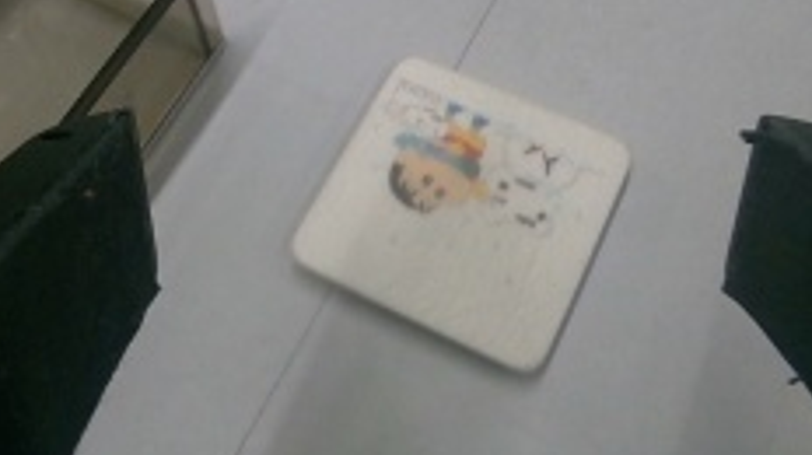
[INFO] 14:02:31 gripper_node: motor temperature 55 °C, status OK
Q: For the small white square printed card located at (460, 215), is its width over 10 centimetres? True or false?
A: False.
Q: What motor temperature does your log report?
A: 55 °C
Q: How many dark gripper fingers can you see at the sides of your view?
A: Two fingers
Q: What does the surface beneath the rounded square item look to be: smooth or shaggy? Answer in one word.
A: Smooth
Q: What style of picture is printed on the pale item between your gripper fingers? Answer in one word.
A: Cartoon
